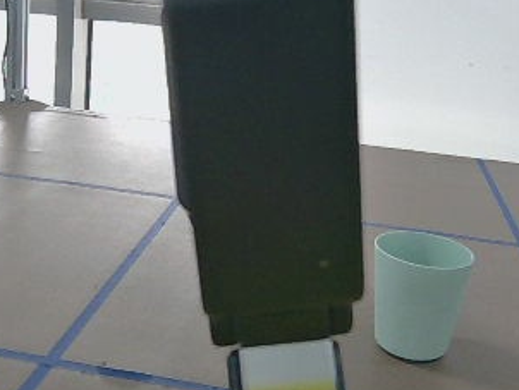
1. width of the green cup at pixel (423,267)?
About 2.6 in across.
